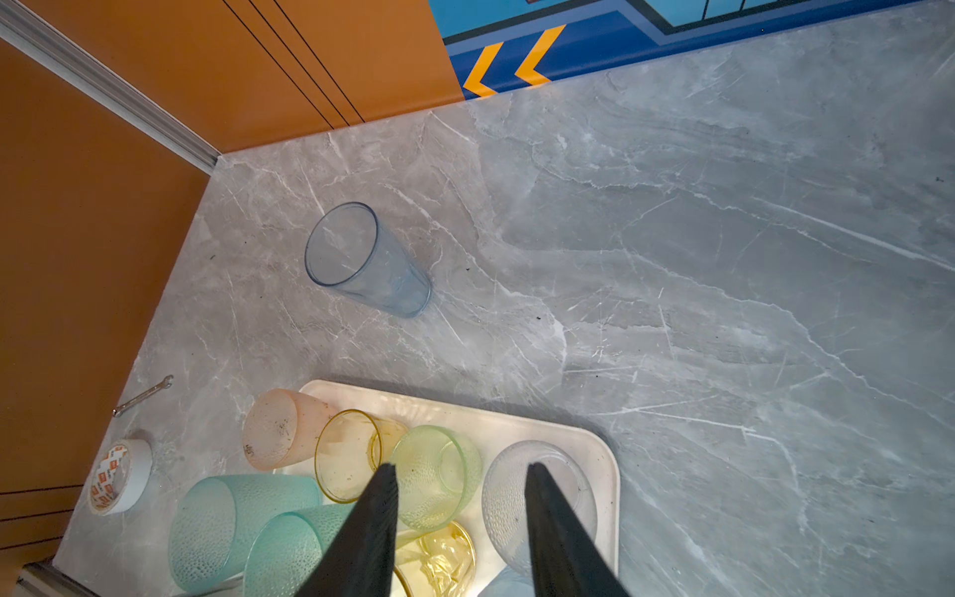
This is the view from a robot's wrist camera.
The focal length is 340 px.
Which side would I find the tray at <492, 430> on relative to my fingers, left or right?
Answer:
Right
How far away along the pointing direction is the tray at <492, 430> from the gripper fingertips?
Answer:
7.2in
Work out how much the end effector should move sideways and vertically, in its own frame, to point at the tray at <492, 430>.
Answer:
1.2in to the right, 7.4in down
